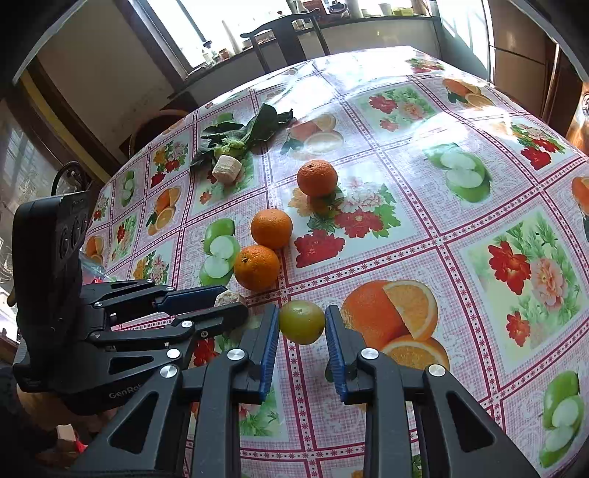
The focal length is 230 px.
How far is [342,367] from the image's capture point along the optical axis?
0.242 feet

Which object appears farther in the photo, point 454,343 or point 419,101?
point 419,101

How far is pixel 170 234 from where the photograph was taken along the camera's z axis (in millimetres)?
266

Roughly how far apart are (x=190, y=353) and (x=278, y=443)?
0.09 m

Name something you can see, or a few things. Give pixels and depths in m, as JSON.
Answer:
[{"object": "small green fruit", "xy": [302, 322], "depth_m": 0.115}]

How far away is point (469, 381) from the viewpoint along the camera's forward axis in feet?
0.31

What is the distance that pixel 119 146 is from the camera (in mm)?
1287

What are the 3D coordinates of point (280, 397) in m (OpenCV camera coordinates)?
(-0.014, 0.099, 0.131)

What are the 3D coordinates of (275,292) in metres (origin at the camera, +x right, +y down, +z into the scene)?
(-0.020, 0.031, 0.175)

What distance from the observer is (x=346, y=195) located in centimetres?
19.9

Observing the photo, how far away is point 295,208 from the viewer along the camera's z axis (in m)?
0.21

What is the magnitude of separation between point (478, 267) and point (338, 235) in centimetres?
11.4

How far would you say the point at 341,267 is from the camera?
16.6 centimetres

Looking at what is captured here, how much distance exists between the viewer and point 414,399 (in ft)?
0.20

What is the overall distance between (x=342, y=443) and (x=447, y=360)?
0.275ft

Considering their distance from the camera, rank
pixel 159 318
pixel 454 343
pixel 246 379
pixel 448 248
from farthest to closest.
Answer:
1. pixel 159 318
2. pixel 448 248
3. pixel 454 343
4. pixel 246 379

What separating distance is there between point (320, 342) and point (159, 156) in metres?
0.44
